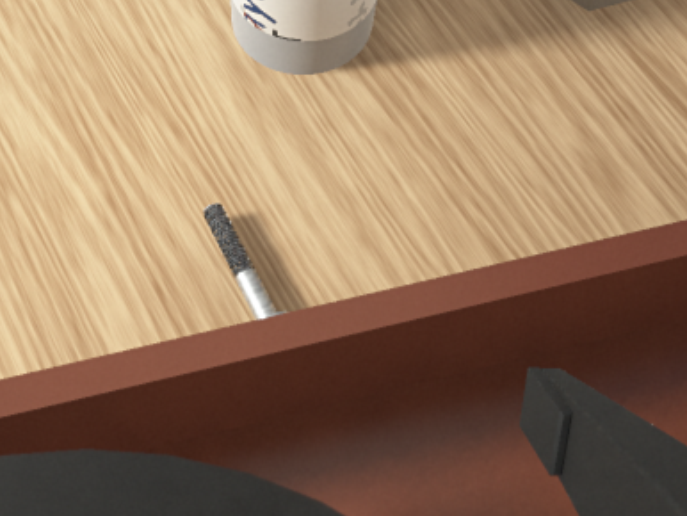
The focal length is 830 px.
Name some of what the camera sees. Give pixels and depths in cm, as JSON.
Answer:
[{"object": "bolt", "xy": [239, 262], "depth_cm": 21.2}]

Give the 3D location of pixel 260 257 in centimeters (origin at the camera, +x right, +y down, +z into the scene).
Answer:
(-2.2, 0.0, 22.2)

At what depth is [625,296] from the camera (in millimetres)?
187

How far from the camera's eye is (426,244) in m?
0.23

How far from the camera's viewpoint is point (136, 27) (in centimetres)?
25.2

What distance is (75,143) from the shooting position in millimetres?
233

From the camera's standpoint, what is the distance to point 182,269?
0.717 ft

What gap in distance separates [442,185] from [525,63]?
51 mm

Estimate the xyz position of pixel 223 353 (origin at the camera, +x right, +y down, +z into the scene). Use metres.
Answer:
(-0.023, 0.018, 0.155)

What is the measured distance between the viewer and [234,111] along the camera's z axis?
0.24 m

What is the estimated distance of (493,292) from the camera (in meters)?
0.17

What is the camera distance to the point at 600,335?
213 millimetres
